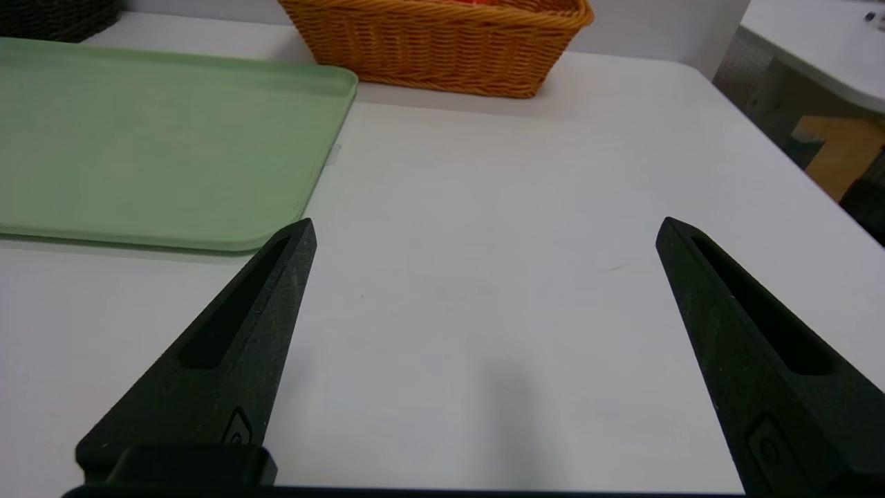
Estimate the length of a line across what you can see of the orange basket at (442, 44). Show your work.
Physical size: about 24.2 cm
Edge pixels: (310, 49), (565, 49)
Size in the image = 565 - 310 = 255 px
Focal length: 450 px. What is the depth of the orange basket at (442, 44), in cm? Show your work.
Depth = focal length * physical size / size in the image = 450 * 24.2 / 255 = 42.7 cm
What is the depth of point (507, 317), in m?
0.24
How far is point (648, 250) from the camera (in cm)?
29.4
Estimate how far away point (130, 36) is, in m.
0.50
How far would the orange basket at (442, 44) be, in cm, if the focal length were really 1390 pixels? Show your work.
Depth = focal length * physical size / size in the image = 1390 * 24.2 / 255 = 131.9 cm
